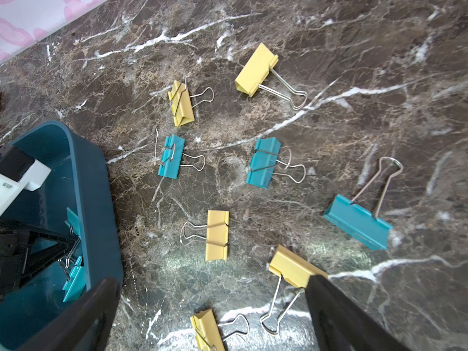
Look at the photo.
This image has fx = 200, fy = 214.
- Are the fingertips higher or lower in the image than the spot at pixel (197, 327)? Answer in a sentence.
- The fingertips are higher in the image.
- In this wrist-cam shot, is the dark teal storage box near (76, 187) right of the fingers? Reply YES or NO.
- NO
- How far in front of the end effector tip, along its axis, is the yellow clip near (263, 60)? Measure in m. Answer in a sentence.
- Along the gripper's pointing direction, the yellow clip near (263, 60) lies ahead of the fingertips by 0.202 metres.
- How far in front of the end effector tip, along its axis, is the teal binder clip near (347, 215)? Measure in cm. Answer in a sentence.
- For the fingertips to be even with the teal binder clip near (347, 215), the arm must advance 8.9 centimetres.
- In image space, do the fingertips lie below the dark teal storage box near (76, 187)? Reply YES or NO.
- YES.
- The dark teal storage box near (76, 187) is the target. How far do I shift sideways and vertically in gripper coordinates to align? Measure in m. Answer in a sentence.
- To center the dark teal storage box near (76, 187) on the tool axis, the gripper moves 0.151 metres to the left and 0.020 metres down.
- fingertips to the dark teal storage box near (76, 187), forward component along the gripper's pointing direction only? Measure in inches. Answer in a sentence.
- Along where the gripper points, the separation between its tips and the dark teal storage box near (76, 187) is 5.0 inches.
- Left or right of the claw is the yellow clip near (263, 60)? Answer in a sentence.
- For alignment with the yellow clip near (263, 60), the direction of travel is right.
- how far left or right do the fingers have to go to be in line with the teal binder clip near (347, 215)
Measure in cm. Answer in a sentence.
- The lateral move that lines the hand up with the teal binder clip near (347, 215) is 12.9 centimetres to the right.
